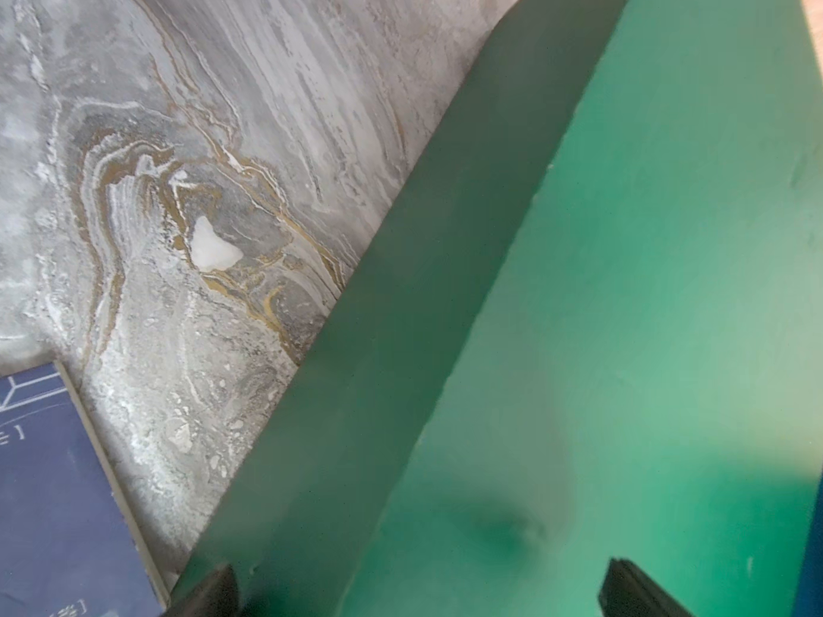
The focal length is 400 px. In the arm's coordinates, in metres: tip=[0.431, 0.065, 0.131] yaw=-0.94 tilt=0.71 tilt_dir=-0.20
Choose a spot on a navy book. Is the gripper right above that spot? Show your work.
Navy book: pixel (10, 577)
Spot straight below the gripper: (423, 579)
Offset right in the image ≈ -0.096 m
Offset up in the image ≈ -0.020 m
Image right, in the arm's axes = (cos(yaw), sin(yaw)) = (cos(-0.94), sin(-0.94)) = (0.590, -0.808)
Image up, in the arm's axes = (-sin(yaw), cos(yaw)) = (0.808, 0.590)
Move = offset right × image right + offset up × image up = -0.096 × (0.590, -0.808) + (-0.020) × (0.808, 0.590) = (-0.073, 0.066) m
Goal = tip + move = (0.431, 0.065) + (-0.073, 0.066) = (0.358, 0.131) m
Length of the move = √((-0.073)² + 0.066²) = 0.098 m
Lined up (within 0.02 m)? 0.098 ≥ 0.02, so no
